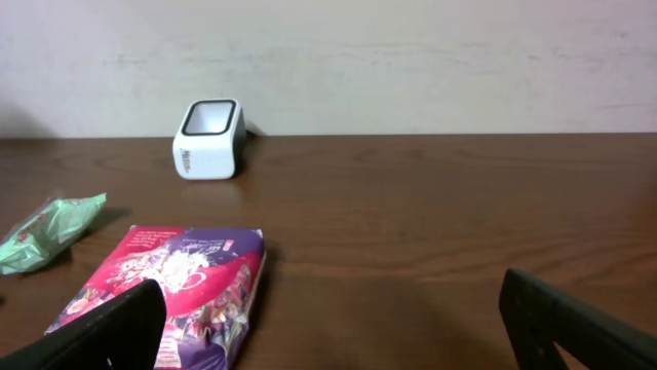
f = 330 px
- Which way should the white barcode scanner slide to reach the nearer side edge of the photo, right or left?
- Left.
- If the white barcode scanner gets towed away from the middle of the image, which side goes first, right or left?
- Left.
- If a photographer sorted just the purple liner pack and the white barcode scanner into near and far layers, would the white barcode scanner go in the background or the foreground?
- The background.
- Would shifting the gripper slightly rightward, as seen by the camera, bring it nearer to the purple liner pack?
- No.
